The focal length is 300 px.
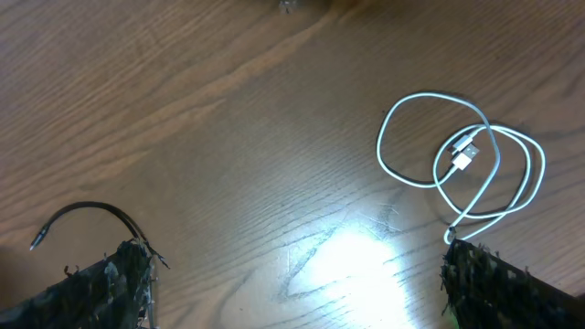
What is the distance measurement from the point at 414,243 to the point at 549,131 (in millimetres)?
174

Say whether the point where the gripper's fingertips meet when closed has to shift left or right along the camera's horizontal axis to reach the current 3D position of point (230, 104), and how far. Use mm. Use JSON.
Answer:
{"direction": "left", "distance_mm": 63}

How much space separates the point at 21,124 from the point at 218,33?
259 mm

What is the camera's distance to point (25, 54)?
1.080 feet

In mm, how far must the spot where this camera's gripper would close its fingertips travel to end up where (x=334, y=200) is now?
235

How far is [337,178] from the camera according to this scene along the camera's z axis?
12.61 inches

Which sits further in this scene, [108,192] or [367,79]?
[108,192]

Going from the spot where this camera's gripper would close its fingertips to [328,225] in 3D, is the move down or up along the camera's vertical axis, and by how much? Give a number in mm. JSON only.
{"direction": "down", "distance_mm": 34}

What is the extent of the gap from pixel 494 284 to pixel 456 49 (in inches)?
11.23

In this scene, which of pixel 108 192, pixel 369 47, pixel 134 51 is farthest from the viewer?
pixel 108 192

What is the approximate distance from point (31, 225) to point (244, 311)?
0.932ft

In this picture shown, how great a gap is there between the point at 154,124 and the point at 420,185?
29.7 cm

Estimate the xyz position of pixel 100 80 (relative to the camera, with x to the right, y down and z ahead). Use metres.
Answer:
(-0.211, -0.091, 0.326)

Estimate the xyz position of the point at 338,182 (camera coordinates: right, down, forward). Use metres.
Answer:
(0.053, 0.021, 0.321)

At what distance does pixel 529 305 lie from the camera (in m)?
0.059

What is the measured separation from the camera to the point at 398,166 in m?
0.312

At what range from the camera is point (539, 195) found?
0.996 feet

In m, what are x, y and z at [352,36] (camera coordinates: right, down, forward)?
(0.062, -0.127, 0.295)

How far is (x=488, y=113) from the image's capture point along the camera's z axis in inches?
11.64

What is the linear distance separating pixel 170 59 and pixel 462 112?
1.011 ft

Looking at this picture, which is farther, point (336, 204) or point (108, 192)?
point (108, 192)

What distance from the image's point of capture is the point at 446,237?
319 mm

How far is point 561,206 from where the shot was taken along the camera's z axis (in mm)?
303

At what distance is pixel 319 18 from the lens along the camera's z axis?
0.970ft

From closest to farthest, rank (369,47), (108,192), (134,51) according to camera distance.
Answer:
(369,47)
(134,51)
(108,192)

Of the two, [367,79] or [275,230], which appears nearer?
[367,79]

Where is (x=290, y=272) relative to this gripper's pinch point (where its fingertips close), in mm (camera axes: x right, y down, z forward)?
(1, 92, 248)
